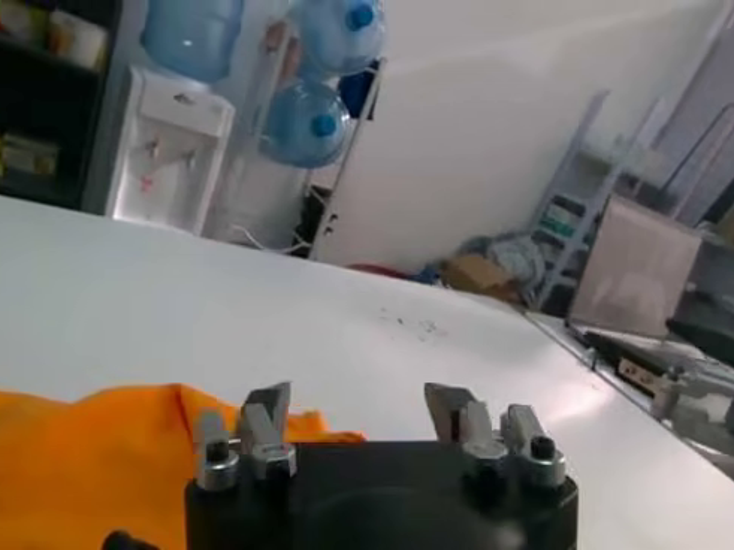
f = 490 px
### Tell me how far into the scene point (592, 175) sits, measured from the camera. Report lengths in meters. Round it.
2.7 m

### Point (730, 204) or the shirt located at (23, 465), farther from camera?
Point (730, 204)

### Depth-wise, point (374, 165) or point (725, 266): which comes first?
Point (374, 165)

